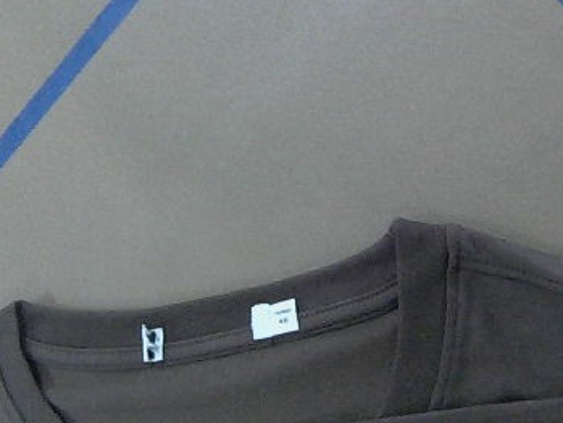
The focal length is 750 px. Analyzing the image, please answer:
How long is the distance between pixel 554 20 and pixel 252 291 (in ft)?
0.488

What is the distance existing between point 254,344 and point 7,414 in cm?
11.8

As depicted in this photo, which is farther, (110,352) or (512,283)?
(110,352)

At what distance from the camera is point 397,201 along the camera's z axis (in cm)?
27.2

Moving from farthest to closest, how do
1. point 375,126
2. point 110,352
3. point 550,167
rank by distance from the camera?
point 110,352 → point 375,126 → point 550,167

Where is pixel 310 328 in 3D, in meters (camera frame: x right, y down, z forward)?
(0.011, 0.044, 0.282)

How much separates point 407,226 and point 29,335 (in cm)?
16.8

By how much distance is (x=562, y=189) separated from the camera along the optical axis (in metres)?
0.251

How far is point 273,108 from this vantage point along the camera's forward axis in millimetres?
291

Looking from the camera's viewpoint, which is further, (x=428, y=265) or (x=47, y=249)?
(x=47, y=249)

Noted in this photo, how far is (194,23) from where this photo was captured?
12.00 inches

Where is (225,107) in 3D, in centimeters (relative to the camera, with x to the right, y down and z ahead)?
(-2.2, -4.1, 29.9)

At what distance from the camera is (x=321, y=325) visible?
28.1 centimetres

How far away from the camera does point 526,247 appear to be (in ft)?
0.834

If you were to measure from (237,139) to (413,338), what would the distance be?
4.04 inches

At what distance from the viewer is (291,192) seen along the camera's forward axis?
28.7 cm

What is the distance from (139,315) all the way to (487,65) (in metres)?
0.168

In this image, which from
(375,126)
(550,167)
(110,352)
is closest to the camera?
(550,167)

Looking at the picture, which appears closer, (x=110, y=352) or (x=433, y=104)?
(x=433, y=104)

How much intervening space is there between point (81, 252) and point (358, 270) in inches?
4.71

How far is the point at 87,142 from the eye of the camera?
1.051ft

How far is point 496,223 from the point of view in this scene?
258 mm

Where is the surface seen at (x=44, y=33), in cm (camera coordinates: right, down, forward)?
(-10.0, -7.5, 33.0)
